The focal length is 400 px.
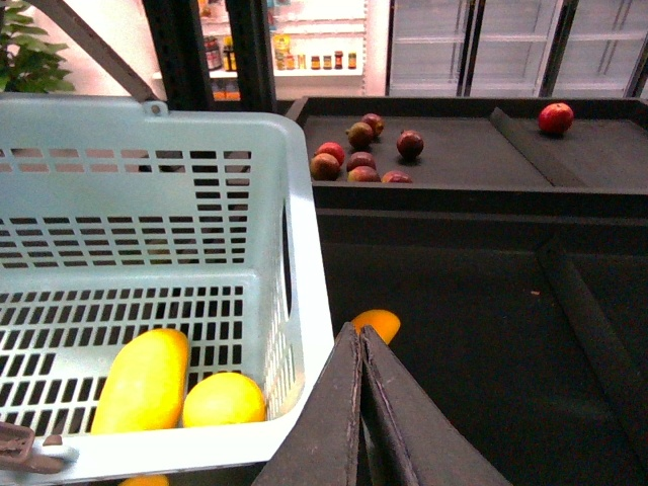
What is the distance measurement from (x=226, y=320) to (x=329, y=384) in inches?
14.27

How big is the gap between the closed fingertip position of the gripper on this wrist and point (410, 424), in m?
0.035

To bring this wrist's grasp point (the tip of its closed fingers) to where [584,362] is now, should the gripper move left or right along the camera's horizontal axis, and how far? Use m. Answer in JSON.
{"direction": "right", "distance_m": 0.378}

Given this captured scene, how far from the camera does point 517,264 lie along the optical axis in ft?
2.527

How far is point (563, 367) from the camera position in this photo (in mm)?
586

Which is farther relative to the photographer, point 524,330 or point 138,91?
point 524,330

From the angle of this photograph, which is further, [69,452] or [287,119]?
[287,119]

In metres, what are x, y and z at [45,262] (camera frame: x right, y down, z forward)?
(-0.295, 0.016, 0.422)

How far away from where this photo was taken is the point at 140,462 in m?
0.159

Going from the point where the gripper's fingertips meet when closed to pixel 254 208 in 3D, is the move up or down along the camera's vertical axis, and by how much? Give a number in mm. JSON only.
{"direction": "up", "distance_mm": 62}

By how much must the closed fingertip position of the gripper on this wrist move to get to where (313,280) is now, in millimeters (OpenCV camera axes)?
(-14, -3, 138)

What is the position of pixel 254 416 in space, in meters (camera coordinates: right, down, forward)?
(-0.053, 0.128, 0.305)

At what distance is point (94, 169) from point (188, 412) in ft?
0.737

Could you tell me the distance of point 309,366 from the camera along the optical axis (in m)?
0.193

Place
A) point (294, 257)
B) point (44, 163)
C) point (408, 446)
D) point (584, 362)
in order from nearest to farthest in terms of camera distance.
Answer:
point (408, 446), point (294, 257), point (44, 163), point (584, 362)

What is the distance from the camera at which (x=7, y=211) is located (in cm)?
37.0

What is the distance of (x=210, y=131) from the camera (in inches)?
13.38

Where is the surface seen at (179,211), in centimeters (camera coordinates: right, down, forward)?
(-14.1, -3.6, 39.3)

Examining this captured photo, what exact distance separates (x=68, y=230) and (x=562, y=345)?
2.235 feet

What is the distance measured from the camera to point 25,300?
41.8 centimetres

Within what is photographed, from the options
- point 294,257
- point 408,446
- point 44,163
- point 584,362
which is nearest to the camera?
point 408,446

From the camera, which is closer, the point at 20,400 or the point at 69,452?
the point at 69,452

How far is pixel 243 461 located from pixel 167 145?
0.270 metres

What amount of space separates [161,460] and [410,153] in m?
1.017

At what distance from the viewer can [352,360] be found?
82 millimetres

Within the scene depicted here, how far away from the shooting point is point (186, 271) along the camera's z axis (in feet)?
1.464

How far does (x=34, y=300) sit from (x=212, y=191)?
0.734 feet
